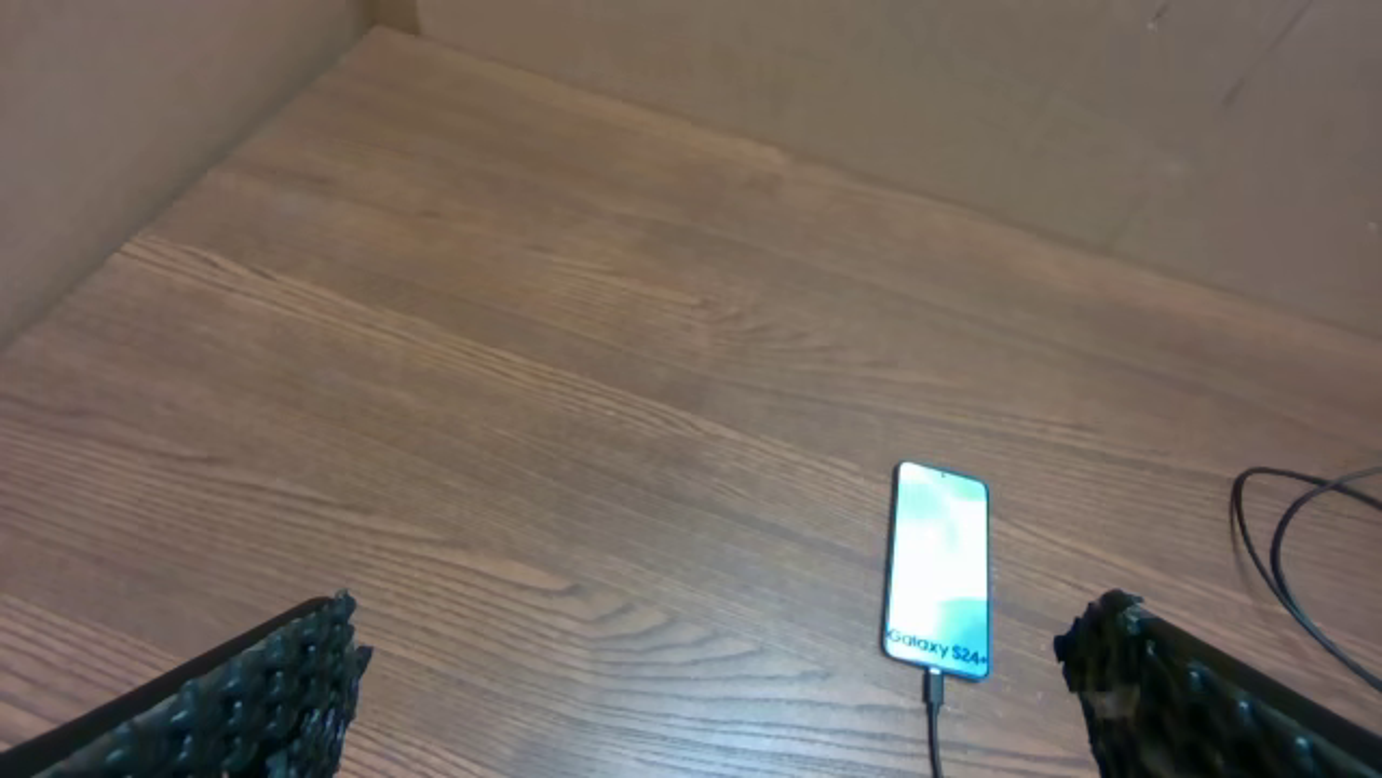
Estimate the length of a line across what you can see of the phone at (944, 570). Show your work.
Physical span ~ 7.6 cm
Edges: (889, 567), (988, 574)
Apparent span = sqrt((988 - 889)**2 + (574 - 567)**2) = 99 px
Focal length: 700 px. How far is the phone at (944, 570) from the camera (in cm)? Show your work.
Depth = focal length * physical span / apparent span = 700 * 7.6 / 99 = 53.7 cm
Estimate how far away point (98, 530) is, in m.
0.452
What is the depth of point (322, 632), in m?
0.080
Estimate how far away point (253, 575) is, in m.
0.451
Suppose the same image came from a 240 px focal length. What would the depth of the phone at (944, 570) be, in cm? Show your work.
Depth = focal length * physical span / apparent span = 240 * 7.6 / 99 = 18.4 cm
